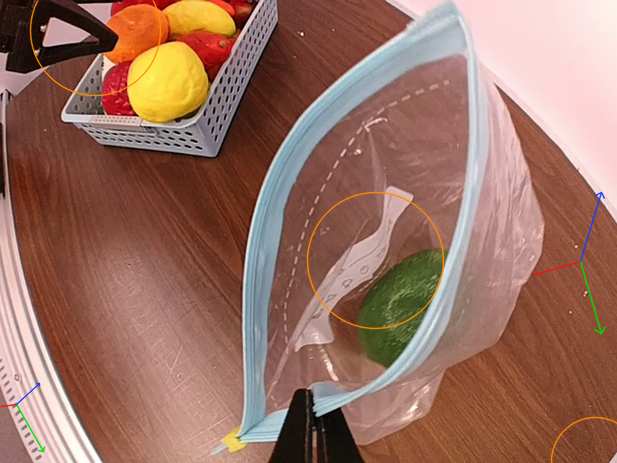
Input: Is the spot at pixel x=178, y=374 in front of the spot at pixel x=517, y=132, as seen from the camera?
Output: Yes.
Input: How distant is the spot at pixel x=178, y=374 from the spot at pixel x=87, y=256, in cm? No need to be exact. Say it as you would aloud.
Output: Eighteen centimetres.
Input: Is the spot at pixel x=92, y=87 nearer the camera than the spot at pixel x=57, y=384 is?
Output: No.
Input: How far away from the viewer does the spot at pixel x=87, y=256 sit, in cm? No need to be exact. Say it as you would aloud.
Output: Thirty-three centimetres.
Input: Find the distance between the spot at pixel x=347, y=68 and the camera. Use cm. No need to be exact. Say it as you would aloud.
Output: Forty centimetres.
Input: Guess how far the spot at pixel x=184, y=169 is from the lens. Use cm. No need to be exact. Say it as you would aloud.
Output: Thirty-six centimetres.
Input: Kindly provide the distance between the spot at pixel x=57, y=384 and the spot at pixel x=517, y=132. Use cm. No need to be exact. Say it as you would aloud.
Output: Sixty-seven centimetres.
